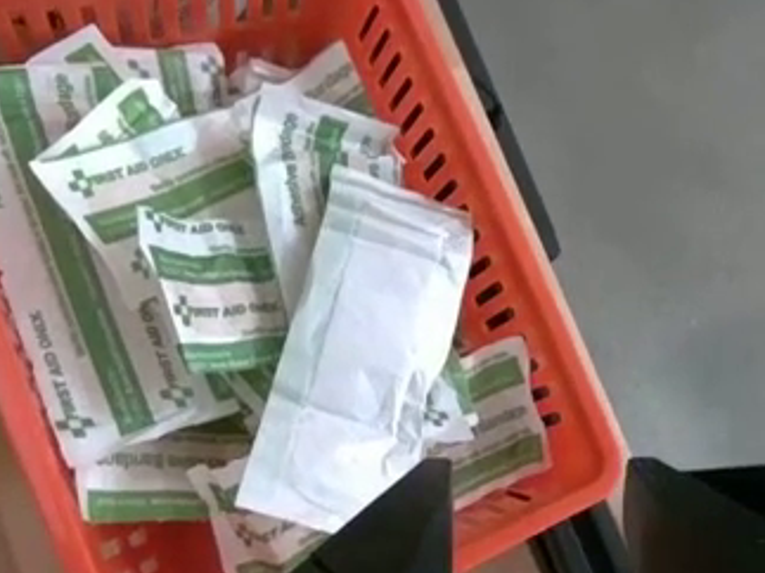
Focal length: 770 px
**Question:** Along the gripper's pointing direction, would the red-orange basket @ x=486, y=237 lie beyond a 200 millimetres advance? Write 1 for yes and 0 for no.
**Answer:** 0

